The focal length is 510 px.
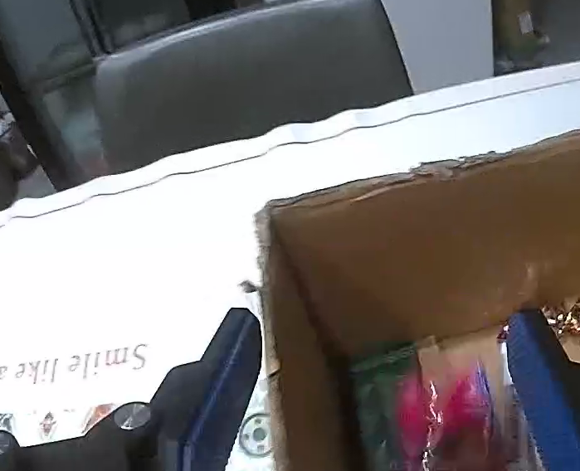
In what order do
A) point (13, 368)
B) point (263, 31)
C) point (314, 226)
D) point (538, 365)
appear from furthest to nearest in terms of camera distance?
point (263, 31), point (13, 368), point (314, 226), point (538, 365)

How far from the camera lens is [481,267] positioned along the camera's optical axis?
26.3cm

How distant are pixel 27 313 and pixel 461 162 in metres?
0.423

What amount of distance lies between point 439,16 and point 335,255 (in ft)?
3.875

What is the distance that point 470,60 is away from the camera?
130.8cm

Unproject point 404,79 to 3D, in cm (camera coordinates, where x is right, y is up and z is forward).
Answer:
(12.8, 17.8, 55.2)

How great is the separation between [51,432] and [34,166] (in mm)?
2002

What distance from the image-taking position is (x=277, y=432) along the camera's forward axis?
15.2cm

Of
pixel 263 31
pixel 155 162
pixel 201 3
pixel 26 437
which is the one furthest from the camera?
pixel 201 3

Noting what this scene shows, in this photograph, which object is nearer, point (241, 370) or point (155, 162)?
point (241, 370)

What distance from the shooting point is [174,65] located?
55.7cm

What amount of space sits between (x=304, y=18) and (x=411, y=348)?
0.393 metres

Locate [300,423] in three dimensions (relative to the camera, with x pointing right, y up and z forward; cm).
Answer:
(0.2, -6.9, 18.0)

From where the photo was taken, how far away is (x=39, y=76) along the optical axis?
1356 mm

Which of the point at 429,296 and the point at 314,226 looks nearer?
the point at 314,226

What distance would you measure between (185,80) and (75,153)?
117.5 cm

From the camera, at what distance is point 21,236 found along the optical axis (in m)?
0.538

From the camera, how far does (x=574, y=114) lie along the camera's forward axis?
1.442ft

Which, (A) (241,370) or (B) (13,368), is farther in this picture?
(B) (13,368)

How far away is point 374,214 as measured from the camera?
0.229 m

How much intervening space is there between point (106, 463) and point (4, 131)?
7.589 feet

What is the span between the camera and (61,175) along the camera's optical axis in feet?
5.119

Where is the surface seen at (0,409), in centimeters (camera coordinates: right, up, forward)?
(-25.7, -15.3, 37.6)
